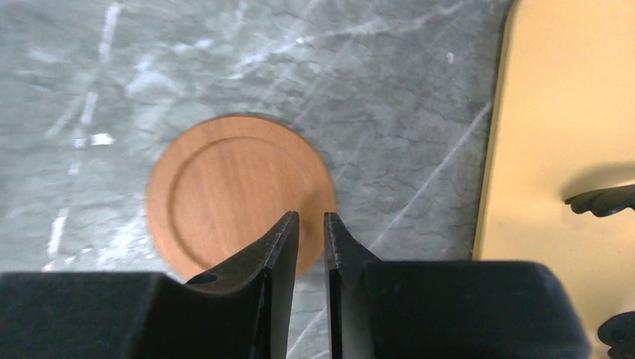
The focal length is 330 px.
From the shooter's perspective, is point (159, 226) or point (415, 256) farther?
point (415, 256)

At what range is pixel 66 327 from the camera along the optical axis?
0.114 ft

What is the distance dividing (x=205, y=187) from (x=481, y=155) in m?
0.147

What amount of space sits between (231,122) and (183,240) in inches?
2.44

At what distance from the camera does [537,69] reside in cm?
17.4

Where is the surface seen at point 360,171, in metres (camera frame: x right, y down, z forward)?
(0.019, -0.003, 0.170)

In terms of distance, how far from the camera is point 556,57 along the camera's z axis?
0.175m

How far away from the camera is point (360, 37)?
0.535 ft

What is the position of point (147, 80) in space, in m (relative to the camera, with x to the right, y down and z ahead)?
(-0.083, -0.046, 0.152)

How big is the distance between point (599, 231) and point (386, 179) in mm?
135

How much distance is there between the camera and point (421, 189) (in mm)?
176

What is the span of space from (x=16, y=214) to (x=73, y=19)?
94mm

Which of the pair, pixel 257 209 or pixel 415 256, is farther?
pixel 415 256

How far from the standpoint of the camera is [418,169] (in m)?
0.175

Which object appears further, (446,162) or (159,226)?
(446,162)

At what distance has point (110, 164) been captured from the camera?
6.03 inches

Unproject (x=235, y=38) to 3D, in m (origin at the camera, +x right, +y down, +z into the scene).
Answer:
(-0.042, -0.067, 0.155)

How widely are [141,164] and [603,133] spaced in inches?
9.85

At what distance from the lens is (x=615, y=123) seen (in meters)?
0.184

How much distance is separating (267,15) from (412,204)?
0.397 ft

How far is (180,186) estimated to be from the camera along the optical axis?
0.505 ft
